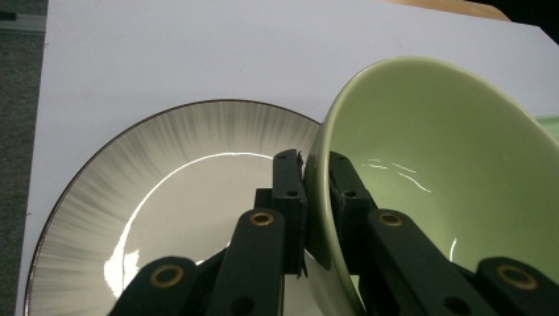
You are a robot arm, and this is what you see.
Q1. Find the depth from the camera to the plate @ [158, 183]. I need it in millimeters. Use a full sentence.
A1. The plate @ [158, 183] has a depth from the camera of 160 millimeters.

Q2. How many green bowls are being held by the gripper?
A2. There is one green bowl.

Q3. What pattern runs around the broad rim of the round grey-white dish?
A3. Grey radiating streaks

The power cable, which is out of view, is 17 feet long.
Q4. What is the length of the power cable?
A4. 17 feet

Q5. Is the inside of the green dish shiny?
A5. Yes, it is shiny

